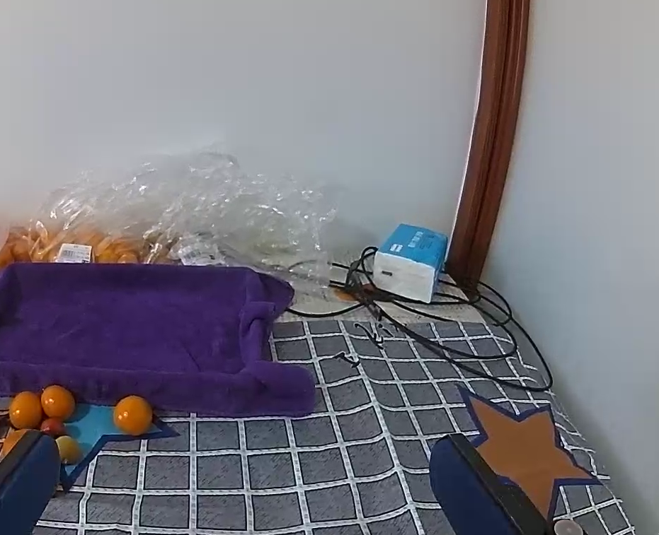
**Question:** From the blue-and-white box at (x=410, y=260), how far is the surface at (x=145, y=493)?
(1) 27 centimetres
(2) 71 centimetres
(3) 43 centimetres
**Answer:** 3

**Question:** Please tell me whether the surface at (x=533, y=304) or the surface at (x=145, y=493) is farther from the camera.
(1) the surface at (x=533, y=304)
(2) the surface at (x=145, y=493)
**Answer:** 1

**Question:** The blue-and-white box at (x=410, y=260) is how far from the camera?
(1) 23 centimetres
(2) 58 centimetres
(3) 37 centimetres
**Answer:** 2

**Question:** Measure the straight-line distance from the surface at (x=533, y=304) to the surface at (x=199, y=166).
(1) 219 centimetres
(2) 137 centimetres
(3) 54 centimetres
(4) 86 centimetres
**Answer:** 3

**Question:** Any idea how far the surface at (x=141, y=69) is from the surface at (x=526, y=410)?
(1) 66 centimetres
(2) 36 centimetres
**Answer:** 1

**Question:** Tell me which of the surface at (x=321, y=287) and the surface at (x=526, y=410) sits nearer to the lens.
(1) the surface at (x=526, y=410)
(2) the surface at (x=321, y=287)
**Answer:** 1

